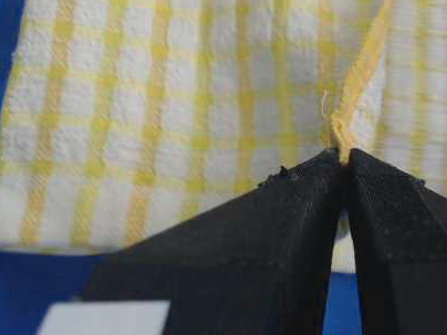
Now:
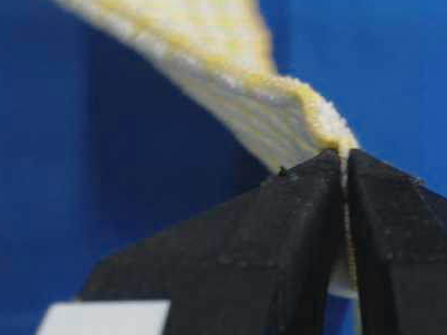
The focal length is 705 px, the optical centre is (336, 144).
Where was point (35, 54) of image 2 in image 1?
out of view
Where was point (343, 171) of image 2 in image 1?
on the gripper
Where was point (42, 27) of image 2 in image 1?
out of view
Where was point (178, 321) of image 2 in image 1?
on the gripper
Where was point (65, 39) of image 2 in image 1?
out of view
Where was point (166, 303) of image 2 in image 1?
on the gripper
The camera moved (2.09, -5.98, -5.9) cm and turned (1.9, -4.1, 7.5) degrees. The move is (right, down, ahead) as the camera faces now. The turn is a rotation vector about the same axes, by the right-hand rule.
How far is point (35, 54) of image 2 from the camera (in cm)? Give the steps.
Same point in image 1: out of view, so can't triangulate
Depth ≈ 30.4 cm
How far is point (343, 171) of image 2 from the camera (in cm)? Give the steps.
Same point in image 1: it moves with the camera, so can't triangulate
Depth ≈ 15.5 cm
